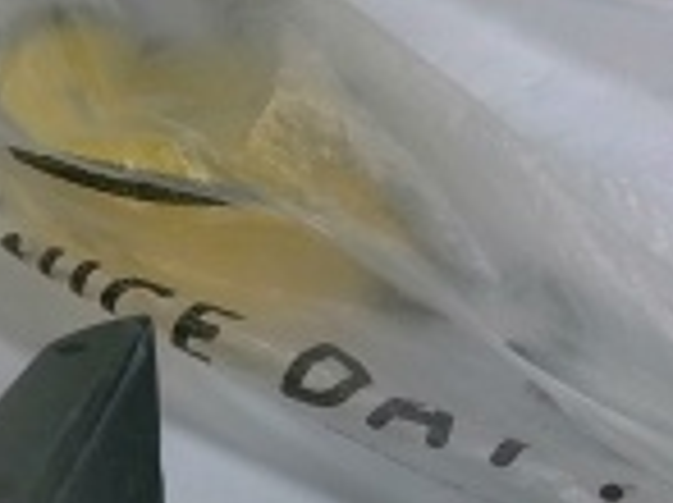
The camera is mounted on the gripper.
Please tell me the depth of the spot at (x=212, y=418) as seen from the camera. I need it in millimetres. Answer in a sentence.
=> The z-distance from the camera to the spot at (x=212, y=418) is 173 mm.
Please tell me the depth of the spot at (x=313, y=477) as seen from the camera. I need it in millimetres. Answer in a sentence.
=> The z-distance from the camera to the spot at (x=313, y=477) is 163 mm.
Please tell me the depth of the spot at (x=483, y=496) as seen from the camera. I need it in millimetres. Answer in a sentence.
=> The z-distance from the camera to the spot at (x=483, y=496) is 157 mm.
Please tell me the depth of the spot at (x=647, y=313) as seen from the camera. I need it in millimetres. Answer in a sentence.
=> The z-distance from the camera to the spot at (x=647, y=313) is 171 mm.
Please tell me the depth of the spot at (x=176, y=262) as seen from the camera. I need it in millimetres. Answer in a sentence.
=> The z-distance from the camera to the spot at (x=176, y=262) is 191 mm.
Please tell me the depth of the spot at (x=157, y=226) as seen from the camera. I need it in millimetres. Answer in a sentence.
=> The z-distance from the camera to the spot at (x=157, y=226) is 194 mm.
